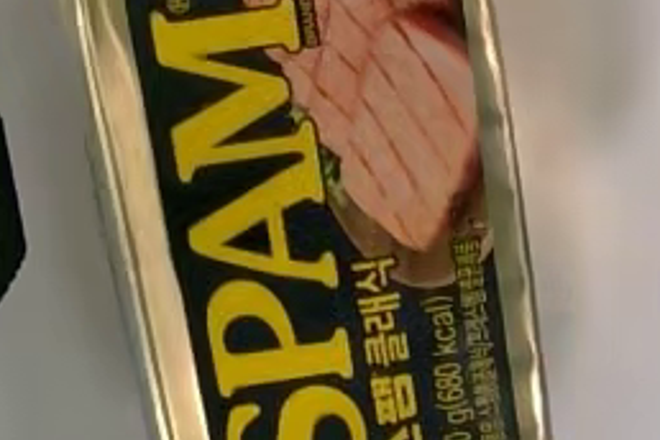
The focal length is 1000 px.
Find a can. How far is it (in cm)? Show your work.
Position in the image: (300, 147)
Endpoints: (112, 265), (517, 189)
Size in pixels = sqrt((517 - 112)^2 + (265 - 189)^2) = 412 px
True size ≈ 5.2 cm
Depth = focal length * true size / size in pixels = 1000 * 5.2 / 412 = 12.6 cm
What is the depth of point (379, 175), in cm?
12.4
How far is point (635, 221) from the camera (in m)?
0.175
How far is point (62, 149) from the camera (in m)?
0.171
